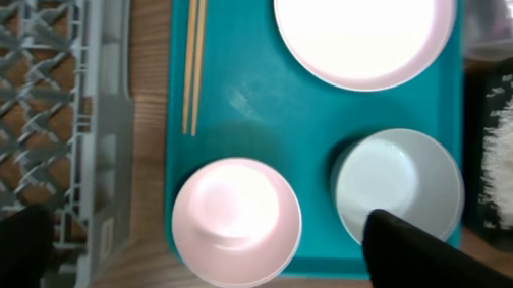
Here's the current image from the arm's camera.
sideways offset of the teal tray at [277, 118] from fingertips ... 7.2 centimeters to the right
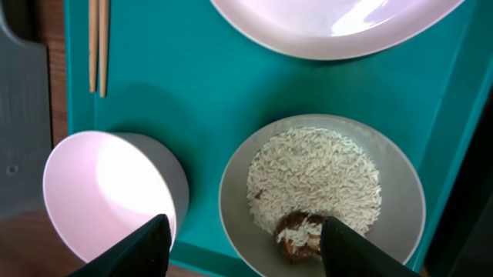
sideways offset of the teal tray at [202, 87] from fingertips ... 3.4 centimeters to the left
